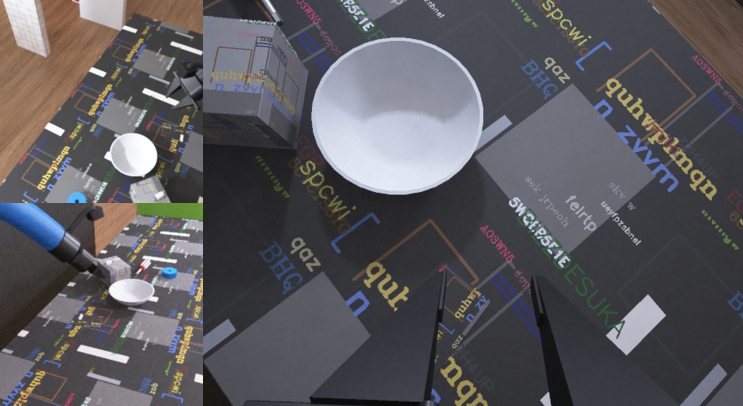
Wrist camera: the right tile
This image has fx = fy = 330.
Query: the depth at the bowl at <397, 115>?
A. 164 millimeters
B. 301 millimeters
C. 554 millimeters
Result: B.
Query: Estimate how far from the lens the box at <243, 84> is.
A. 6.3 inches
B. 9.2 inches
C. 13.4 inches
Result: B.
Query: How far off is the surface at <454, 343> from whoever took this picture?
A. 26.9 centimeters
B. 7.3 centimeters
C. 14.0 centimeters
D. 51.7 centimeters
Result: A.
